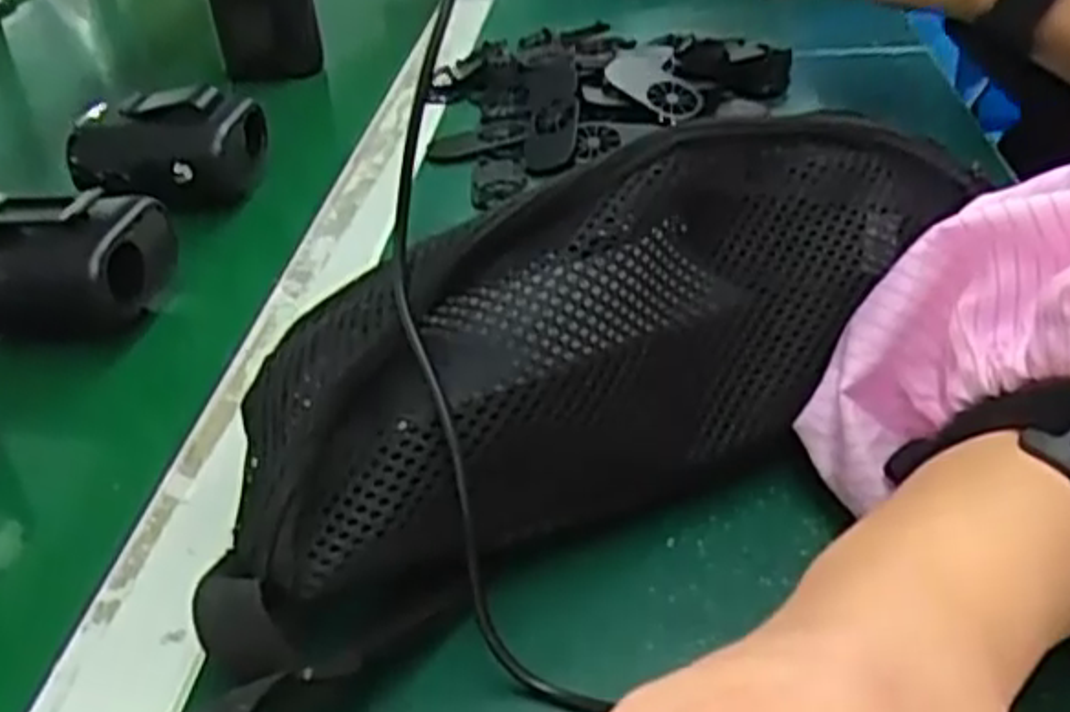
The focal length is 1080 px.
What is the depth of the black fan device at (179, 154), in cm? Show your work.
Edge pixels: (66, 146), (268, 146)
Physical size ≈ 10.2 cm
Size in the image = 268 - 66 = 202 px
Depth = focal length × physical size / size in the image = 1080 × 10.2 / 202 = 54.5 cm
